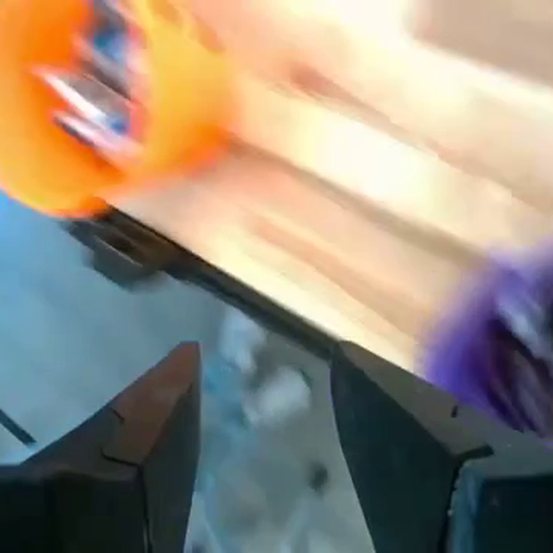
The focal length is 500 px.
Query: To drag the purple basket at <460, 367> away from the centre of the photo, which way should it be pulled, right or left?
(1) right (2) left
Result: 1
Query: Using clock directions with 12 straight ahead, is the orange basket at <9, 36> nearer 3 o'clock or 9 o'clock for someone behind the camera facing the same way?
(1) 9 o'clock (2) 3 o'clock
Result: 1
